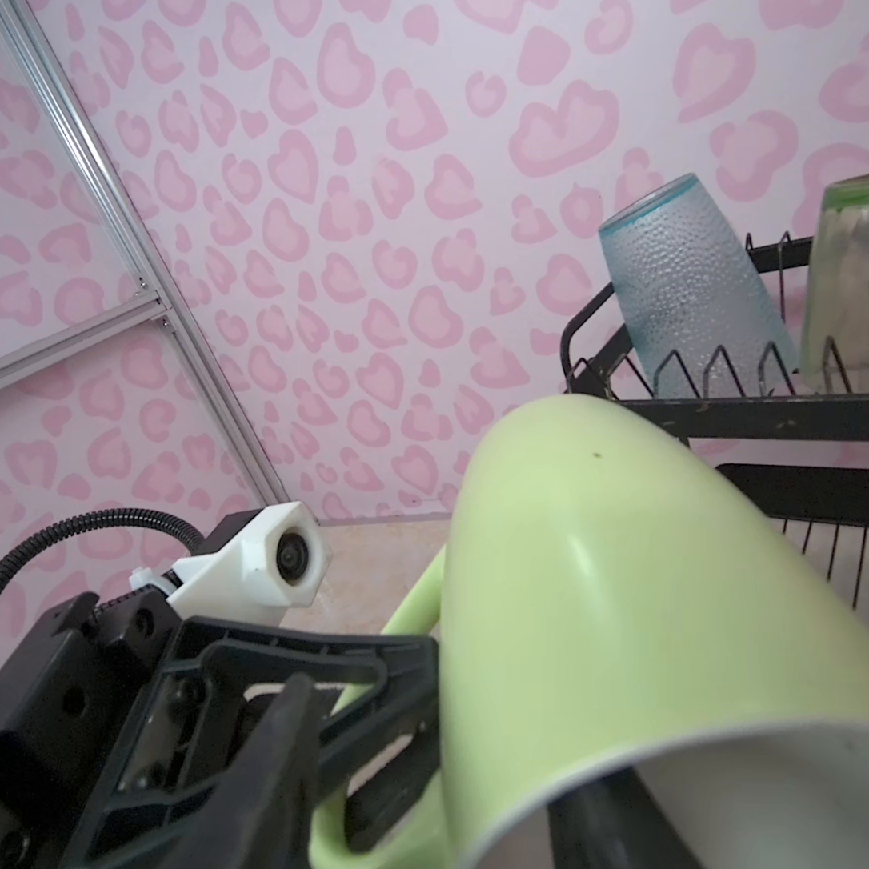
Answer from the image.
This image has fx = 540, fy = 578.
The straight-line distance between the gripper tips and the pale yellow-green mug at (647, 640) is 41 mm.
